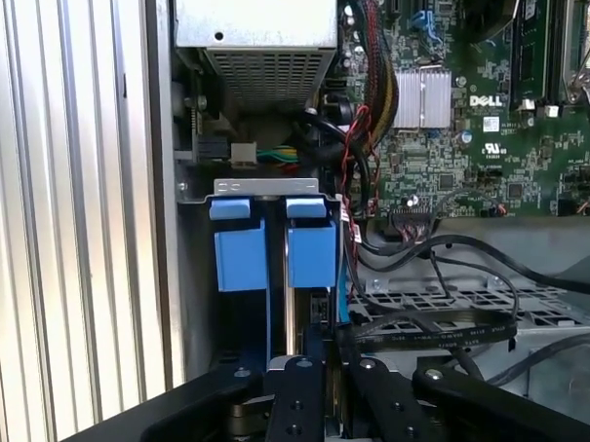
### Please report the distance between the lens and the green motherboard at (491, 129).
Roughly 30.3 cm from the viewpoint.

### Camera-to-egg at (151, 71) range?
This image doesn't seem to have an egg in it.

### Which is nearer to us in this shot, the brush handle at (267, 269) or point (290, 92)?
I don't see the brush handle anywhere in the frame.

